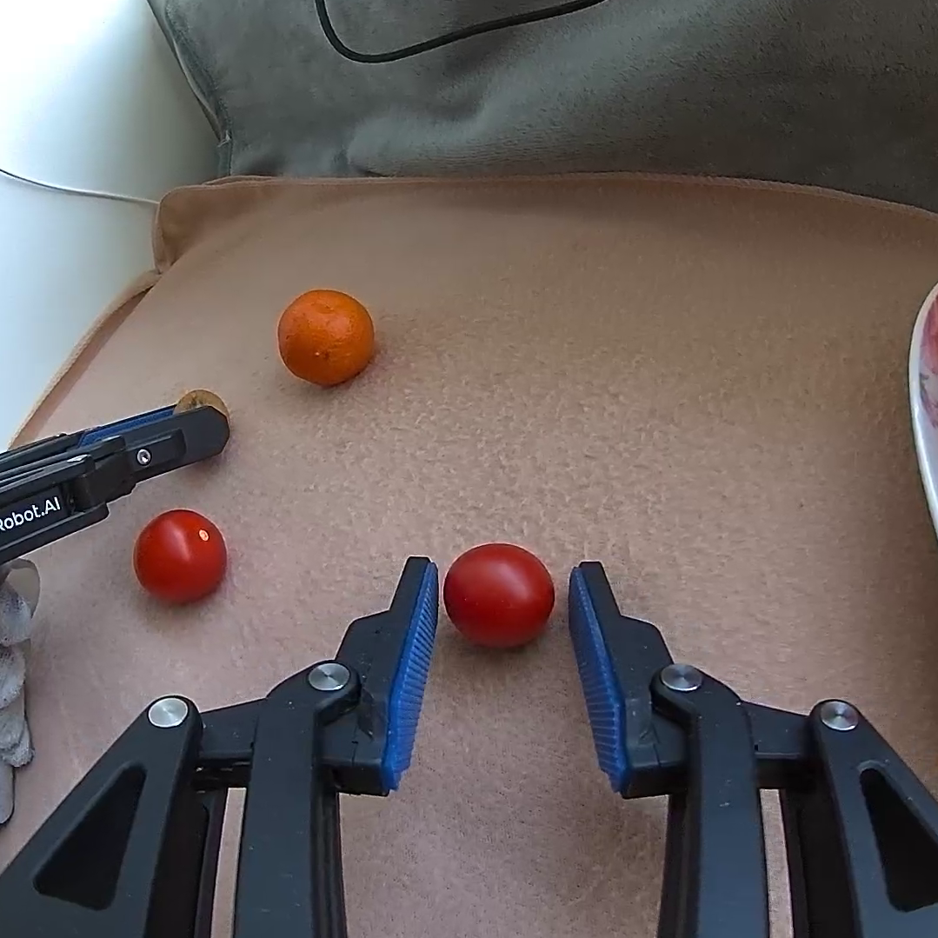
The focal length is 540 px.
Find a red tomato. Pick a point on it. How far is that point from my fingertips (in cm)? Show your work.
Where the fingertips would meet: pixel (501, 587), depth ≈ 12.9 cm
Red tomato: pixel (501, 595), depth ≈ 11.0 cm
Forward = object depth - fingertip depth = 11.0 - 12.9 = -1.9 cm
Right of the fingertips ≈ 0.0 cm
Down from the fingertips ≈ -0.4 cm
Distance = √(forward² + right² + down²) = √((-1.9)² + 0.0² + (-0.4)²) = 1.9 cm
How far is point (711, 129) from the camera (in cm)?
16.7
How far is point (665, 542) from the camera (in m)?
0.126
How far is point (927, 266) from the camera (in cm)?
14.5
